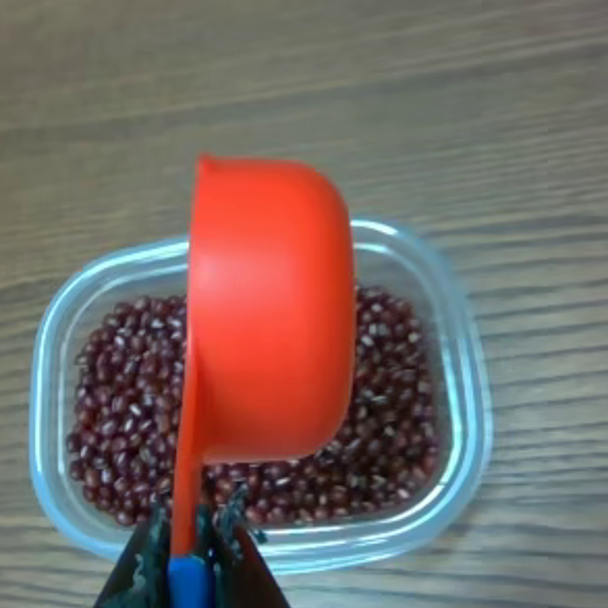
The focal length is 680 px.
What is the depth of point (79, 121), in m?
0.385
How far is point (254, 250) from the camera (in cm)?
9.7
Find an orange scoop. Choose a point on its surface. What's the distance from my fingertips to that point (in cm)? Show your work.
Where the fingertips would meet: at (209, 557), depth ≈ 9.5 cm
Orange scoop: at (268, 364), depth ≈ 9.6 cm
Ahead = object depth - fingertip depth = 9.6 - 9.5 = 0.1 cm
Right of the fingertips ≈ 0.8 cm
Down from the fingertips ≈ -2.7 cm
Total distance = sqrt(ahead^2 + right^2 + down^2) = sqrt(0.1^2 + 0.8^2 + (-2.7)^2) = 2.8 cm
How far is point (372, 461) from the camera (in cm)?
25.1
